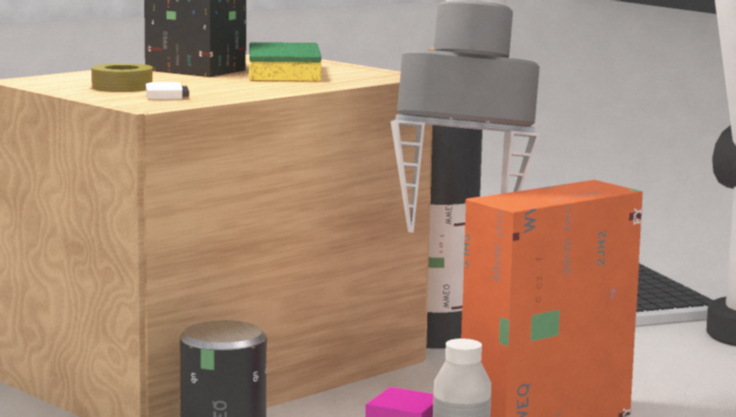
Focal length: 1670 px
What's the distance between the box located at (555, 297) and pixel (29, 244), in metres?
Answer:
0.49 meters
Is the gap between the camera and the sponge located at (285, 62) smaller than 2 meters? Reply YES or NO.
Answer:
YES
Estimate depth: pixel (29, 244). Give it in metres.
Answer:
1.56 meters
Roughly how far is the bottle located at (462, 382) from the plug located at (166, 90) in the actual scene, in metres?
Answer:
0.37 meters
How far does the camera sit from the box located at (555, 297), in metres?
Answer:
1.48 meters
Tell me the distance between pixel (93, 408) and the sponge located at (285, 62). Give it in metres.
Answer:
0.37 meters
Let me know whether pixel (93, 408) is farther from the camera than 2 meters. Reply YES or NO.
Answer:
NO
